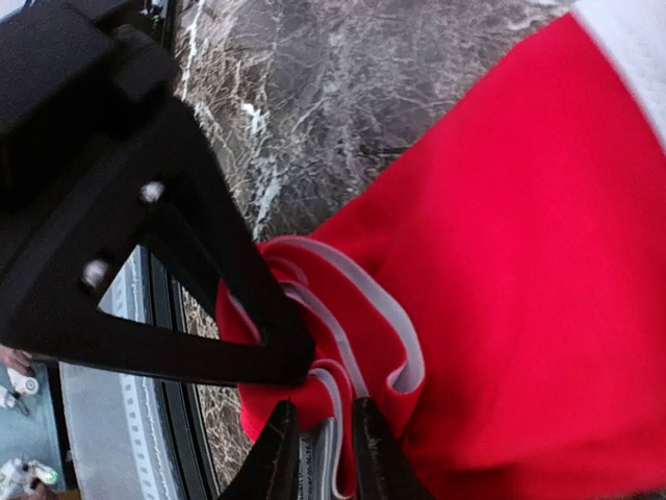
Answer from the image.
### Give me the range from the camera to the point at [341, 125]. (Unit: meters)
0.125 m

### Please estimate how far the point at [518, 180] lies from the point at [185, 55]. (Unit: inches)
10.7 in

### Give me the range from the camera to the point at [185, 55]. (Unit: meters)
0.245 m

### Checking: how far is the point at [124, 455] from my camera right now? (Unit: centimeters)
23.9 cm

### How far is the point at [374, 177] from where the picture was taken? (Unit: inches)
4.4 in

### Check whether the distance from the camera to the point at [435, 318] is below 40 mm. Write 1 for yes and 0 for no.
0

